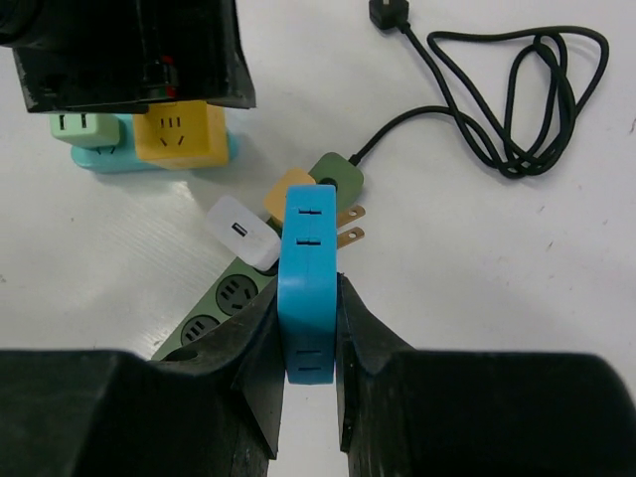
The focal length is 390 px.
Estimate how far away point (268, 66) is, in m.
0.410
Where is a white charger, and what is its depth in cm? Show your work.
Pixel: (237, 228)
Opposite edges: (231, 249), (258, 217)
Apparent size = √((258 − 231)² + (249 − 217)²) = 42 px
Real size ≈ 3.0 cm
Distance = focal length × real size ÷ apparent size = 390 × 3.0 ÷ 42 = 27.9 cm
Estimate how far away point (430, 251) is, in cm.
37.0
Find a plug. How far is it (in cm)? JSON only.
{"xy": [388, 17], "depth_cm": 39.8}
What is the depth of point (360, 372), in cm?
6.7
